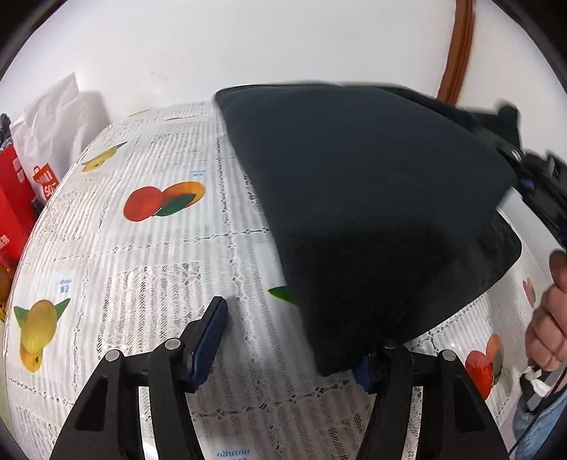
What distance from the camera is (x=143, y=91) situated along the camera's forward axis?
346 millimetres

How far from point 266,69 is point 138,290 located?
0.531 metres

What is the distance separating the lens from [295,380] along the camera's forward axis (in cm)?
10.5

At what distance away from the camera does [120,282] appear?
0.130 m

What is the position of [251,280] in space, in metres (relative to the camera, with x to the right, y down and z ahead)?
(-0.018, 0.024, 0.141)

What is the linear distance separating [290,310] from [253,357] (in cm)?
3.7

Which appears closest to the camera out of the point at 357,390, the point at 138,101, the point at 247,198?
the point at 357,390

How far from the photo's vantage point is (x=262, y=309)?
0.129 metres

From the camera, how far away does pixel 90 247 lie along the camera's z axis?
14.5 cm

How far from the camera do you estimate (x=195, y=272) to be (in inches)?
5.60

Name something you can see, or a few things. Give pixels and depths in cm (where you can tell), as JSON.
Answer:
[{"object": "red box", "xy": [11, 197]}, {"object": "fruit-print tablecloth", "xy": [149, 247], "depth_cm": 15.2}, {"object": "white bag", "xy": [53, 120]}, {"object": "dark navy garment", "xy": [372, 197]}]

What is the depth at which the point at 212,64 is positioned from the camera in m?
0.359

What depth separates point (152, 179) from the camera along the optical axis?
20.6 centimetres

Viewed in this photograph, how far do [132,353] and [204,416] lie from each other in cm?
5.9

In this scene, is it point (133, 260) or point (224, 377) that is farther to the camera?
point (133, 260)

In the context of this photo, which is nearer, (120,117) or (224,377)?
(224,377)

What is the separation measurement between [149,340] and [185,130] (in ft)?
1.022

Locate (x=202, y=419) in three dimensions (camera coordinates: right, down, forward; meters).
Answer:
(-0.041, 0.096, 0.085)
